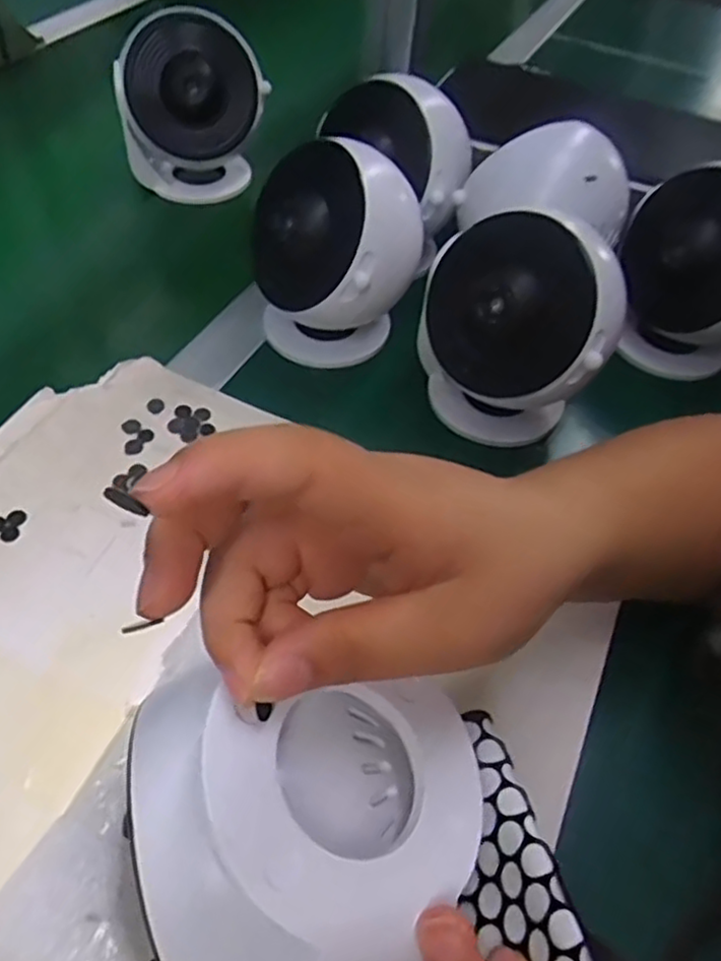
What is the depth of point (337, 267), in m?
0.39
